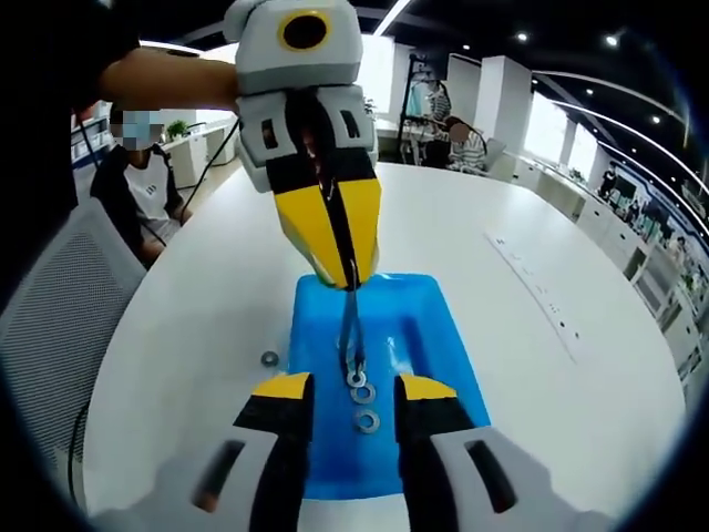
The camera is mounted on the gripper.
Prompt: What's the depth to the surface at column 460, row 422?
Response: 64 mm

Prompt: What's the camera's distance to the surface at column 465, row 330?
Response: 225 mm

Prompt: Quick one: depth of the container at pixel column 443, row 331?
Response: 175 mm

